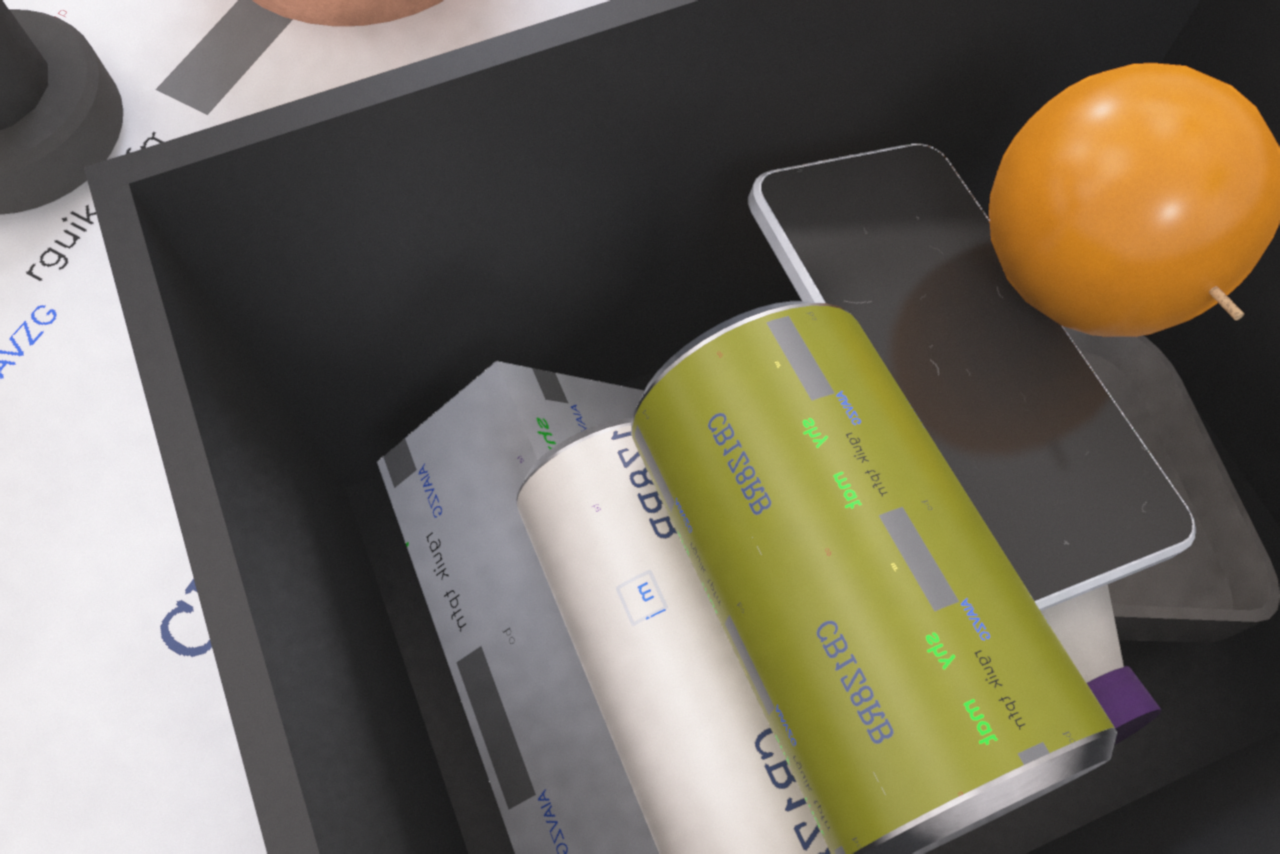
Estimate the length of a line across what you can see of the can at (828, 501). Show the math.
Actual size ≈ 12.0 cm
Edge pixels: (736, 317), (988, 821)
Size in pixels = √((988 - 736)² + (821 - 317)²) = 563 px
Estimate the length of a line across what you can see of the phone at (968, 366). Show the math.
Actual size ≈ 15.2 cm
Edge pixels: (826, 160), (1116, 579)
Size in pixels = √((1116 - 826)² + (579 - 160)²) = 510 px
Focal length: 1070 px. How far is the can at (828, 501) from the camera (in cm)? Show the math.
Depth = focal length × actual size / size in pixels = 1070 × 12.0 / 563 = 22.8 cm
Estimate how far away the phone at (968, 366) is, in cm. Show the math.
Depth = focal length × actual size / size in pixels = 1070 × 15.2 / 510 = 31.9 cm
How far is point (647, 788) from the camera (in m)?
0.268
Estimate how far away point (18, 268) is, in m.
0.510
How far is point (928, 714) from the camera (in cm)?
21.0
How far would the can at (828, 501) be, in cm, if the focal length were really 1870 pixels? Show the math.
Depth = focal length × actual size / size in pixels = 1870 × 12.0 / 563 = 39.9 cm
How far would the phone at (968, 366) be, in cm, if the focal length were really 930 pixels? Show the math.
Depth = focal length × actual size / size in pixels = 930 × 15.2 / 510 = 27.7 cm
